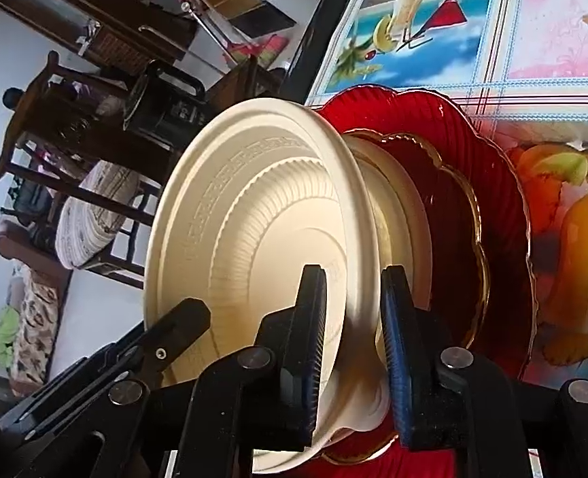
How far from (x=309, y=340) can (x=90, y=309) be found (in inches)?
130.83

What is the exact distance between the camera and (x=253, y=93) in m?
1.036

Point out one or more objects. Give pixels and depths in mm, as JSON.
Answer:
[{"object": "cream gold-rimmed dish", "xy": [403, 198], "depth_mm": 148}, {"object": "red plates", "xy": [464, 211], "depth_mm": 142}]

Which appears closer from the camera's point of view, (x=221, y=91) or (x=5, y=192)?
(x=221, y=91)

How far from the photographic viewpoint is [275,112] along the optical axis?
152mm

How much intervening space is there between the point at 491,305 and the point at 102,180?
1322 millimetres

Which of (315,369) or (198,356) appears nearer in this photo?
(315,369)

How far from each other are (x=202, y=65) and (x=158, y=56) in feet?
2.964

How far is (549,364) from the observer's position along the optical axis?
0.131 m

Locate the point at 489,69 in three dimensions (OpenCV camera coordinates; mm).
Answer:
(101, -87, 189)

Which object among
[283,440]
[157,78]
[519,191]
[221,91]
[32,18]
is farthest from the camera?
[32,18]

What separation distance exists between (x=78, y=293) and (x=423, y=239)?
12.583 ft

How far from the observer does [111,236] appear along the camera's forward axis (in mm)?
1409

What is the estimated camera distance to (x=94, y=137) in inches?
43.15

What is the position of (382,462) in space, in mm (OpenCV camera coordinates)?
(30, 87, 142)

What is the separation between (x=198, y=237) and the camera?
8.37 inches

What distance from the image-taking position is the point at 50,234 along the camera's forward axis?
3.752 m

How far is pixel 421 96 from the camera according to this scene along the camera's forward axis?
15.9cm
